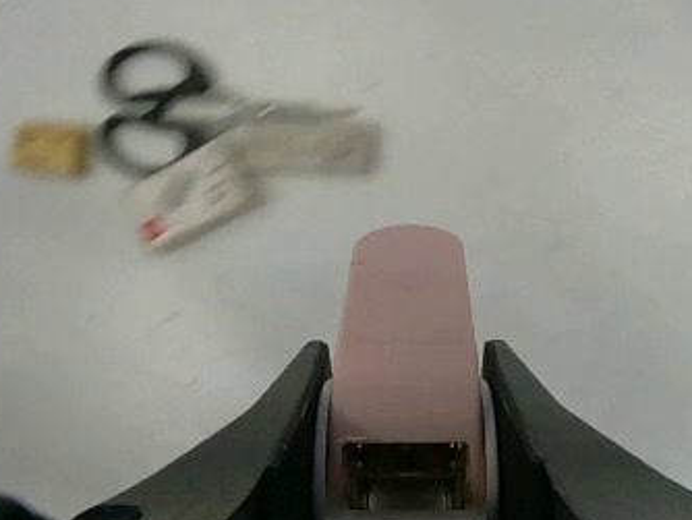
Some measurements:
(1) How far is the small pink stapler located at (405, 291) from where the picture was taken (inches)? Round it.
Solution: I'd say 6 in.
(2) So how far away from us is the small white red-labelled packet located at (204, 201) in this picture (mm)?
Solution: I'd estimate 348 mm.
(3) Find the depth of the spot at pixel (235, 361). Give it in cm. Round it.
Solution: Estimated at 36 cm.
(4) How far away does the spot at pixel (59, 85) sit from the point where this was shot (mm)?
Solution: 385 mm from the camera.
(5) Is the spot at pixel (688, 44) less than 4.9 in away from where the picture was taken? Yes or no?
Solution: No
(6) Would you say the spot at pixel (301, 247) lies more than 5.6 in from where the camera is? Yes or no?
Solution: Yes
